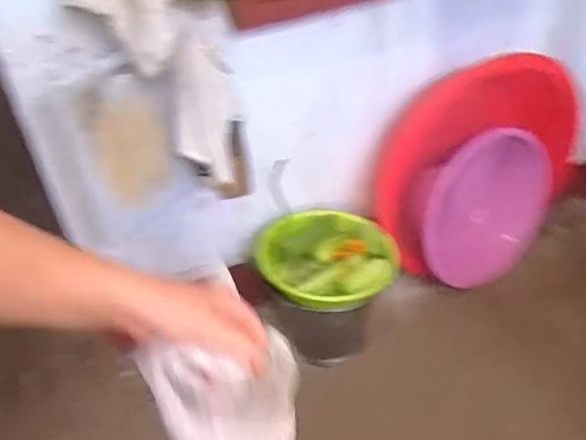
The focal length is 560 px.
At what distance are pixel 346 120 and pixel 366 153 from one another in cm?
12.0

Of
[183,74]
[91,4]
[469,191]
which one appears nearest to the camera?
[91,4]

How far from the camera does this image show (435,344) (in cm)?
158.4

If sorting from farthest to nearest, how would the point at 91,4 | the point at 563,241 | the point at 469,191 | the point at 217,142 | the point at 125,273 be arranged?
1. the point at 563,241
2. the point at 469,191
3. the point at 217,142
4. the point at 91,4
5. the point at 125,273

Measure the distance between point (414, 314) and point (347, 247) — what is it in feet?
1.19

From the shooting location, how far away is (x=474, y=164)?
1630 mm

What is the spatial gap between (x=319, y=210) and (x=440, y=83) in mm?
470

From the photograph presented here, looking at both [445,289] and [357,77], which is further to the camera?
[445,289]

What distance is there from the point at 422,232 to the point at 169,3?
971 mm

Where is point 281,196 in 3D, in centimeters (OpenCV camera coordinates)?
(-3.1, -6.3, 149.6)

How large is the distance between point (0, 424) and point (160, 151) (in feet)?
2.99

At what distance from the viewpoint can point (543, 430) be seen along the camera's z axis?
1381 millimetres

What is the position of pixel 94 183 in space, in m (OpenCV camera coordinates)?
(-0.436, -0.081, 1.227)

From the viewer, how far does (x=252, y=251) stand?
1503 millimetres

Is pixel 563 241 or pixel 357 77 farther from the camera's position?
pixel 563 241

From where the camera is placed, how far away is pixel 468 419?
4.621 ft

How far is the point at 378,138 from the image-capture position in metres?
1.55

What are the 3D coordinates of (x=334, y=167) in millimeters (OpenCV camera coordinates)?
(114, -143, 1560)

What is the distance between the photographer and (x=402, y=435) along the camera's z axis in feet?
4.56

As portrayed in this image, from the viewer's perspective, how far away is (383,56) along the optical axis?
56.14 inches

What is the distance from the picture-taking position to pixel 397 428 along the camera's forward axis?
55.33 inches

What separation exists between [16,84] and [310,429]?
1020 mm

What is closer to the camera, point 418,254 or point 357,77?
point 357,77
